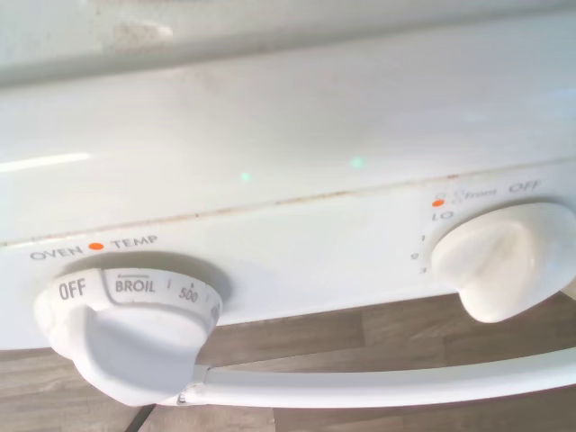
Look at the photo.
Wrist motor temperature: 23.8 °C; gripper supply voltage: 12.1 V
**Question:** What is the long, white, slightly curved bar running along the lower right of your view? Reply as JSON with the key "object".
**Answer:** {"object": "oven door handle"}

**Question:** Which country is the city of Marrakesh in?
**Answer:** Morocco

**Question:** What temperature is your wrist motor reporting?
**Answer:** My wrist motor is reporting 23.8 °C.

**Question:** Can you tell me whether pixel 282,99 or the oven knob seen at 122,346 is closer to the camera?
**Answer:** Pixel 282,99

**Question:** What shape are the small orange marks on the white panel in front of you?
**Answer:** Round dots

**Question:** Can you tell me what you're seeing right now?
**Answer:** I see the front of a white stove with two control knobs, printed labels, and a wood-look floor below.

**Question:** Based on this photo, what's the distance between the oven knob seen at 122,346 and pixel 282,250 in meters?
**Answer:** About 0.057 metres

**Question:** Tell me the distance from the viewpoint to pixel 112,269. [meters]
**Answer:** About 0.162 metres

